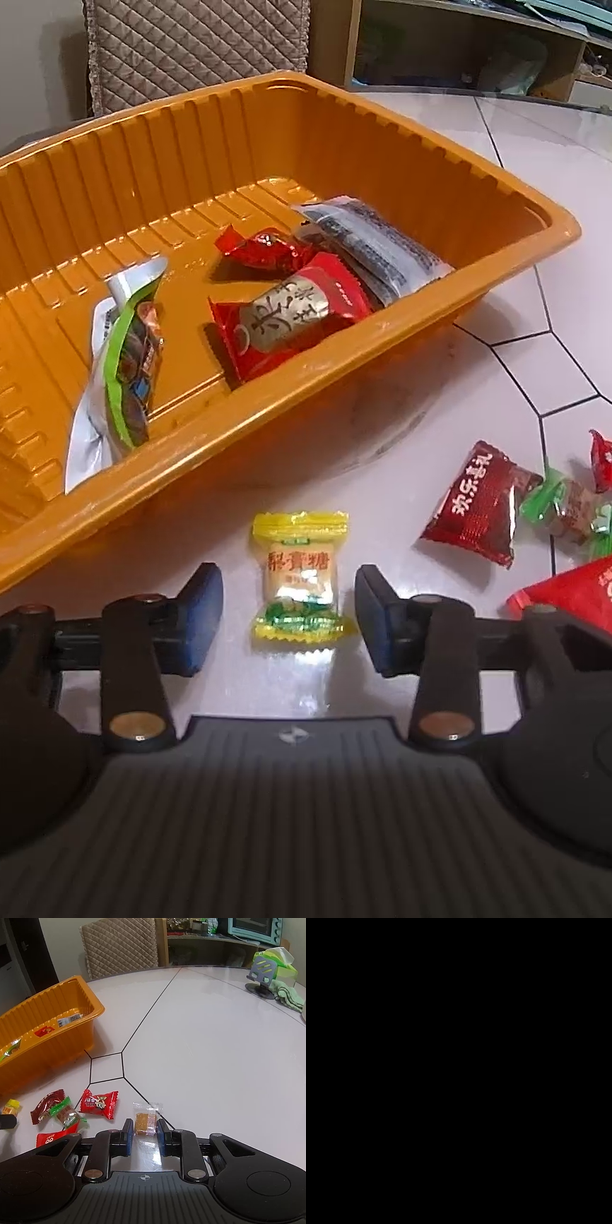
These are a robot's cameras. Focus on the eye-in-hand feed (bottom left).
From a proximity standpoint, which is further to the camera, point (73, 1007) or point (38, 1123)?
point (73, 1007)

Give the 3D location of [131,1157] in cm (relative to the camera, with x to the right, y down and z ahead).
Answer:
(-2.0, 8.3, 15.5)

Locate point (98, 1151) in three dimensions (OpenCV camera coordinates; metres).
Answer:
(-0.024, 0.036, 0.070)

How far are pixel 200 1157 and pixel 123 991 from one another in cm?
39.4

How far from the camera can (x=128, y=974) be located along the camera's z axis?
45.6 centimetres

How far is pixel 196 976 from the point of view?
16.59 inches

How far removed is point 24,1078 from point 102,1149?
0.230 m

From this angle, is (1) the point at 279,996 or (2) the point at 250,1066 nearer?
(2) the point at 250,1066

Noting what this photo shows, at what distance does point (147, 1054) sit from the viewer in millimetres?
242

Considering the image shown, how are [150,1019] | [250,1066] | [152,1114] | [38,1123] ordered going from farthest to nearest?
[150,1019], [250,1066], [38,1123], [152,1114]

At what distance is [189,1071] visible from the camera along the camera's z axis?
0.217m

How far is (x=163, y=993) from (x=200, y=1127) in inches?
11.54

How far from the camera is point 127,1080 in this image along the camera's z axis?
0.216 m

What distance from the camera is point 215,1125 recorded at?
0.559 ft

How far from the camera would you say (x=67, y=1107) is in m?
0.179

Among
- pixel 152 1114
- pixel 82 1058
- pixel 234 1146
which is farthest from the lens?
pixel 82 1058

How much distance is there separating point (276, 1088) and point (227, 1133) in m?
0.100

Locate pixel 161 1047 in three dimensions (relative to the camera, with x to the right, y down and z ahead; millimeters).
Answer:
(12, -33, 248)

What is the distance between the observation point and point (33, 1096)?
0.209 metres

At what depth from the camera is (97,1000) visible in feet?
0.724

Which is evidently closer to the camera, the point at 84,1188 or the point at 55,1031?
the point at 84,1188

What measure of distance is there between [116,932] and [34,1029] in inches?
33.11

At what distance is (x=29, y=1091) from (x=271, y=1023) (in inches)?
17.22
